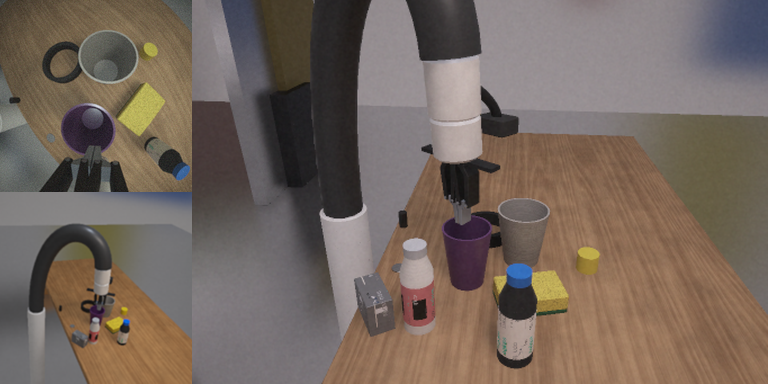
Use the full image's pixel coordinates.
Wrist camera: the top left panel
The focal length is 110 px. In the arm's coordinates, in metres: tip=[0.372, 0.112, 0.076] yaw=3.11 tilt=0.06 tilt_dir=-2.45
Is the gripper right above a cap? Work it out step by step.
Cap: pixel (14, 100)
Spot straight below the gripper: (97, 127)
Gap right in the picture ≈ -0.212 m
Gap up in the picture ≈ 0.055 m
Picture right, in the arm's axes = (cos(yaw), sin(yaw)) = (cos(3.11), sin(3.11)) = (-1.000, 0.032)
Picture up, in the arm's axes = (-sin(yaw), cos(yaw)) = (-0.032, -1.000)
Move = gap right * picture right + gap up * picture up = -0.212 * (-1.000, 0.032) + 0.055 * (-0.032, -1.000) = (0.210, -0.062) m
Target = tip + move = (0.372, 0.112) + (0.210, -0.062) = (0.582, 0.050) m
Distance to move = sqrt(0.210^2 + (-0.062)^2) = 0.219 m
Lined up (within 0.02 m)? 0.219 >= 0.02, so no
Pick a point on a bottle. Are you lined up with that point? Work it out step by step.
Bottle: pixel (166, 158)
Spot straight below the gripper: (97, 127)
Gap right in the picture ≈ 0.124 m
Gap up in the picture ≈ -0.034 m
Picture right, in the arm's axes = (cos(yaw), sin(yaw)) = (cos(3.11), sin(3.11)) = (-1.000, 0.032)
Picture up, in the arm's axes = (-sin(yaw), cos(yaw)) = (-0.032, -1.000)
Move = gap right * picture right + gap up * picture up = 0.124 * (-1.000, 0.032) + (-0.034) * (-0.032, -1.000) = (-0.123, 0.038) m
Target = tip + move = (0.372, 0.112) + (-0.123, 0.038) = (0.249, 0.150) m
Distance to move = sqrt((-0.123)^2 + 0.038^2) = 0.129 m
Lined up (within 0.02 m)? 0.129 >= 0.02, so no
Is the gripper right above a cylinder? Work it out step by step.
Cylinder: pixel (148, 51)
Spot straight below the gripper: (97, 127)
Gap right in the picture ≈ 0.104 m
Gap up in the picture ≈ 0.171 m
Picture right, in the arm's axes = (cos(yaw), sin(yaw)) = (cos(3.11), sin(3.11)) = (-1.000, 0.032)
Picture up, in the arm's axes = (-sin(yaw), cos(yaw)) = (-0.032, -1.000)
Move = gap right * picture right + gap up * picture up = 0.104 * (-1.000, 0.032) + 0.171 * (-0.032, -1.000) = (-0.109, -0.168) m
Target = tip + move = (0.372, 0.112) + (-0.109, -0.168) = (0.263, -0.056) m
Distance to move = sqrt((-0.109)^2 + (-0.168)^2) = 0.200 m
Lined up (within 0.02 m)? 0.200 >= 0.02, so no
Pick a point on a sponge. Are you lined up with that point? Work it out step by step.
Sponge: pixel (140, 108)
Spot straight below the gripper: (97, 127)
Gap right in the picture ≈ 0.086 m
Gap up in the picture ≈ 0.047 m
Picture right, in the arm's axes = (cos(yaw), sin(yaw)) = (cos(3.11), sin(3.11)) = (-1.000, 0.032)
Picture up, in the arm's axes = (-sin(yaw), cos(yaw)) = (-0.032, -1.000)
Move = gap right * picture right + gap up * picture up = 0.086 * (-1.000, 0.032) + 0.047 * (-0.032, -1.000) = (-0.088, -0.044) m
Target = tip + move = (0.372, 0.112) + (-0.088, -0.044) = (0.284, 0.068) m
Distance to move = sqrt((-0.088)^2 + (-0.044)^2) = 0.098 m
Lined up (within 0.02 m)? 0.098 >= 0.02, so no
